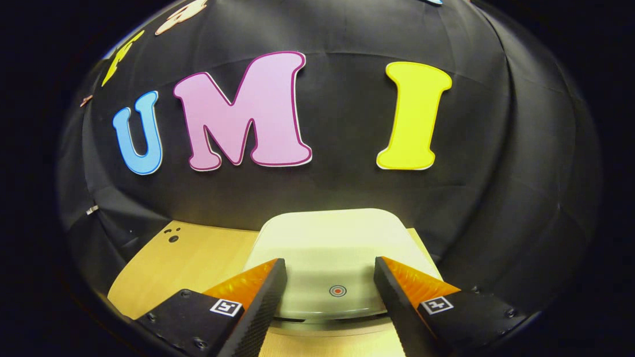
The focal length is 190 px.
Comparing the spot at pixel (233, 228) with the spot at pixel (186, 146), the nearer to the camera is the spot at pixel (186, 146).
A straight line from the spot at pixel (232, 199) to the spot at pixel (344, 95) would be 18.1 inches long.
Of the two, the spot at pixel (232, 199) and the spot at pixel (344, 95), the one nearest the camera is the spot at pixel (344, 95).
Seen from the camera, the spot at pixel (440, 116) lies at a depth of 13.6 inches.
